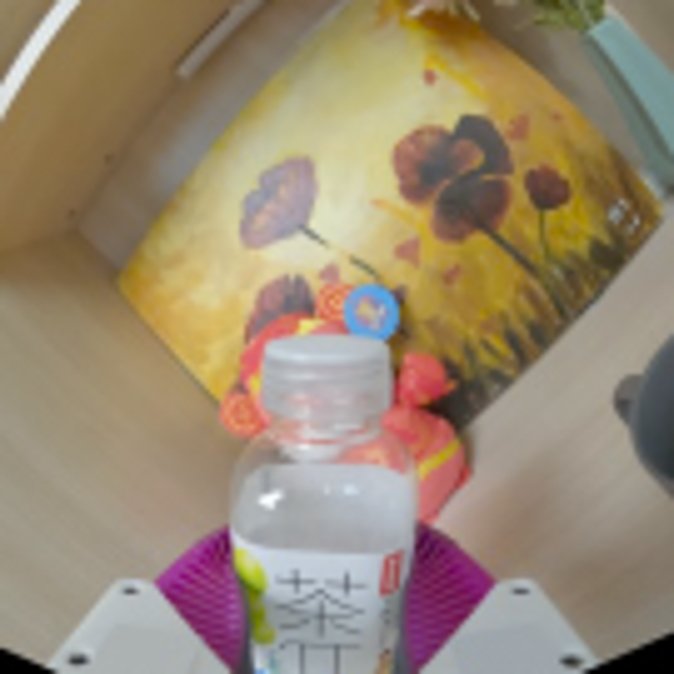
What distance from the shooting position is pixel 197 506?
1.129 ft

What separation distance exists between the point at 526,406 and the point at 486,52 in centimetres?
35.5

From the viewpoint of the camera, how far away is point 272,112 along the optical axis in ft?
1.349

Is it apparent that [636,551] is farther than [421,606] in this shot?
Yes

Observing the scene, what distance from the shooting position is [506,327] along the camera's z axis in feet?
1.319

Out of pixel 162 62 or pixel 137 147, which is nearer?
pixel 162 62

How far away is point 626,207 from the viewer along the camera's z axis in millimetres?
356

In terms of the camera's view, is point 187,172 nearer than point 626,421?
No

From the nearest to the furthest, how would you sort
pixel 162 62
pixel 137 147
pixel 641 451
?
pixel 641 451 → pixel 162 62 → pixel 137 147

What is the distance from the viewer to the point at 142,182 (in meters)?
0.478

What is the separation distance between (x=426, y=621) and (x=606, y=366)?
0.316 meters

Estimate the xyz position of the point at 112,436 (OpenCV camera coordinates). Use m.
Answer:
(-0.189, 0.084, 0.328)

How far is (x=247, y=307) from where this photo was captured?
45.5 centimetres

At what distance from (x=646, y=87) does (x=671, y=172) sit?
0.095m

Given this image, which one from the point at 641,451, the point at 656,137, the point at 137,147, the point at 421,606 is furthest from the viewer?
the point at 137,147

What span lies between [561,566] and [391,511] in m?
0.207

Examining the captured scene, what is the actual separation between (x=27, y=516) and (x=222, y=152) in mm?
392

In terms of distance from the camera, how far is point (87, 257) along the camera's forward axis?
18.87 inches

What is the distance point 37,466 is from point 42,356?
0.378 feet

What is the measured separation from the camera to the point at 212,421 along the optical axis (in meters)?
0.450

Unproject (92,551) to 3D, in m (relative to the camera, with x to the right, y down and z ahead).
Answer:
(-0.165, 0.145, 0.235)

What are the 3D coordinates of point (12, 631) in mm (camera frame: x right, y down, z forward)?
(-181, 165, 144)

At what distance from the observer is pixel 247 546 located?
0.339ft
